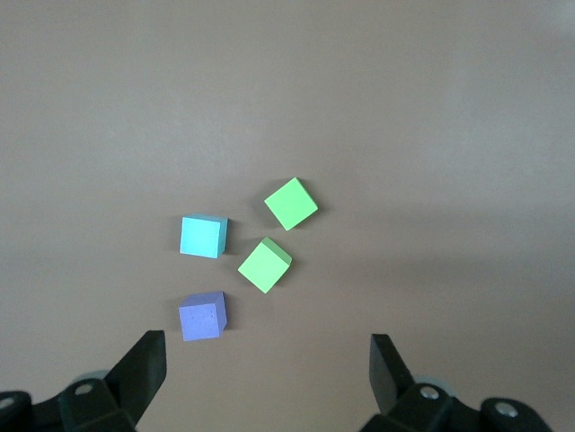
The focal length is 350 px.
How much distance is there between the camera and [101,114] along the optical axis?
1.934 feet

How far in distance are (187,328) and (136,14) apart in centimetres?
52.2

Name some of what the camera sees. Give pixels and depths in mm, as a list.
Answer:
- purple block [200,316]: 570 mm

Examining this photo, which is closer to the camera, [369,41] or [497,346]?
[369,41]

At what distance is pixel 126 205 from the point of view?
0.61 m

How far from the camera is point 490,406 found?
0.324ft

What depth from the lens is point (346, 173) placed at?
0.59 metres

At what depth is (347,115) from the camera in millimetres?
579

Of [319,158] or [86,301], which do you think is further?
[86,301]

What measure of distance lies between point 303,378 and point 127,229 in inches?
16.40

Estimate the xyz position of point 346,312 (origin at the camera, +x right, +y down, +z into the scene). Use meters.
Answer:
(0.100, 0.166, 0.621)

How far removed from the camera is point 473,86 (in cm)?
56.7

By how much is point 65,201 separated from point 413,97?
0.63 metres

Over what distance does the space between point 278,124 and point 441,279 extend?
1.280 feet

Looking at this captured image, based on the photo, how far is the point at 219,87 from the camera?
0.58m

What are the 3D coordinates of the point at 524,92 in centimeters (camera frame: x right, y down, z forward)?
(38.4, -20.9, 56.6)

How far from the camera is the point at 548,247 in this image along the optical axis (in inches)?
23.48
